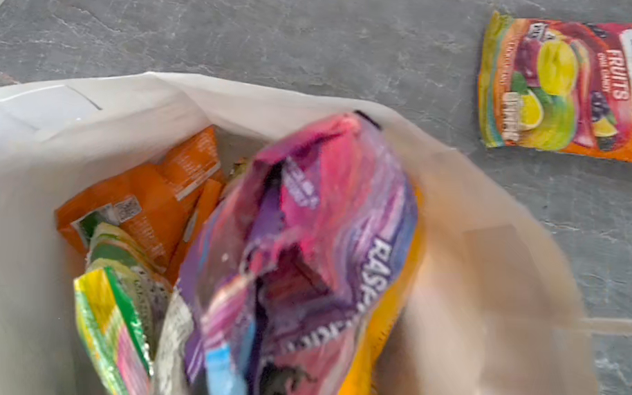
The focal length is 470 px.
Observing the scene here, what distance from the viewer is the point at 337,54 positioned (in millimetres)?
455

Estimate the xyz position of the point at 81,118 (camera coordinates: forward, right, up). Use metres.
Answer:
(0.210, -0.115, 0.036)

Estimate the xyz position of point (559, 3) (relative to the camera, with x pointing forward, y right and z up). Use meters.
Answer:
(0.477, 0.226, 0.175)

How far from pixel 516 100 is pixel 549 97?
23mm

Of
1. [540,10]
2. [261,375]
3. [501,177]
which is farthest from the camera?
[540,10]

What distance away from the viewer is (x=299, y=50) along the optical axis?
1.488ft

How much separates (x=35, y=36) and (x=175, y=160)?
0.281 m

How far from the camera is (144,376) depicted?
16.8cm

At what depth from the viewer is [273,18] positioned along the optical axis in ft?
1.511

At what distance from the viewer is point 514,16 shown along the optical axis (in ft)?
1.550

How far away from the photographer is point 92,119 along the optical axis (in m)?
0.218

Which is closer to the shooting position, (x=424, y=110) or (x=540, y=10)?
(x=424, y=110)

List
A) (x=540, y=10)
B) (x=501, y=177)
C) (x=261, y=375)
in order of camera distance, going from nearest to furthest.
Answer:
(x=261, y=375)
(x=501, y=177)
(x=540, y=10)

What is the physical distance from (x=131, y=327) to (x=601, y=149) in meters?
0.375

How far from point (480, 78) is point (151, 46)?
31.4 centimetres

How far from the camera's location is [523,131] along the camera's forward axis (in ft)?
1.324

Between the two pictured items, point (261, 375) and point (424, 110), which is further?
point (424, 110)

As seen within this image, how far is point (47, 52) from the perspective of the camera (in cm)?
44.0

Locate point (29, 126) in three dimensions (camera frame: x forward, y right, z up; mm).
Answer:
(191, -130, 30)

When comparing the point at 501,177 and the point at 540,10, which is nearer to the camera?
the point at 501,177

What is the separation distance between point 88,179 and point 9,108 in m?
0.098

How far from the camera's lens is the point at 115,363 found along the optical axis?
168 millimetres

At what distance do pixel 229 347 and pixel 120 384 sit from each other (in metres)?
0.109
